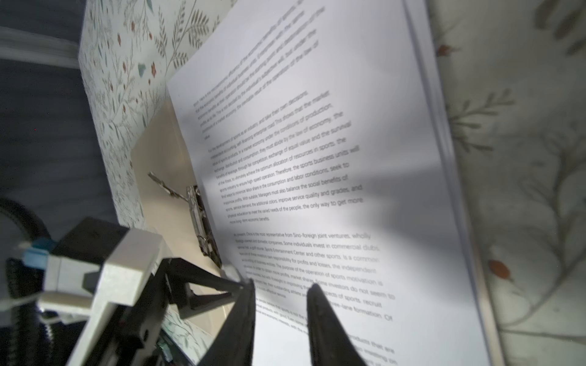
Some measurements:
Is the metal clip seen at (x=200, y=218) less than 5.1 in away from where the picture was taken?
Nope.
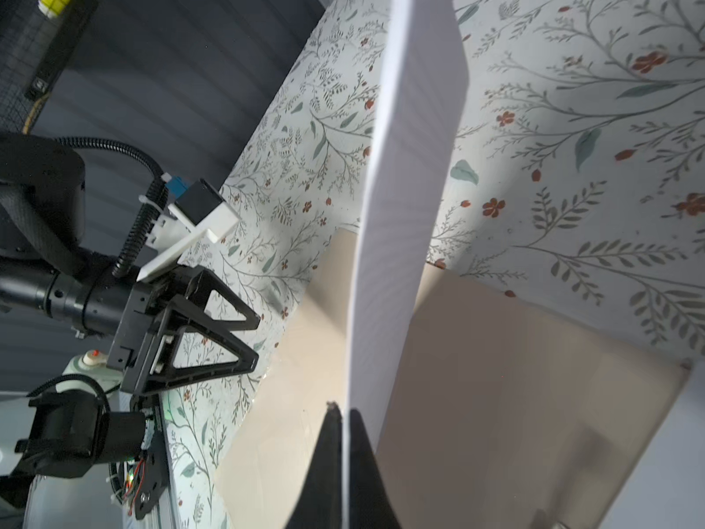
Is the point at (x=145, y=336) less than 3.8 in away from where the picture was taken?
Nope.
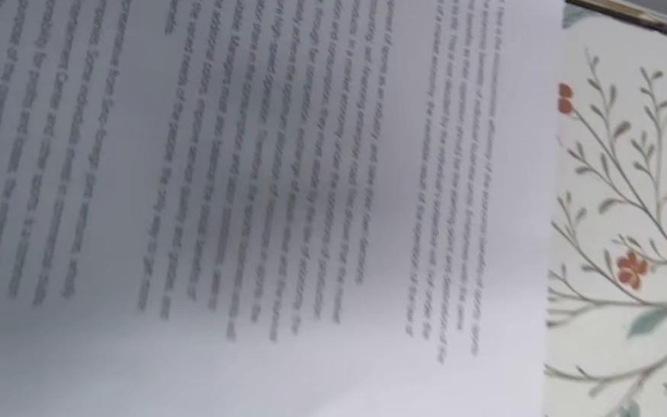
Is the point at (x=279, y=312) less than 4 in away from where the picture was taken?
Nope.
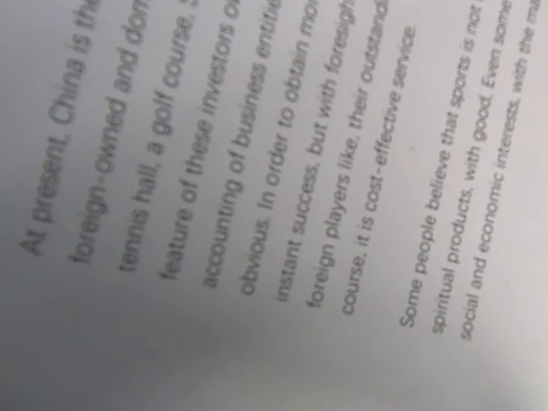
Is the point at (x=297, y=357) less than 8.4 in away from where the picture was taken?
Yep.
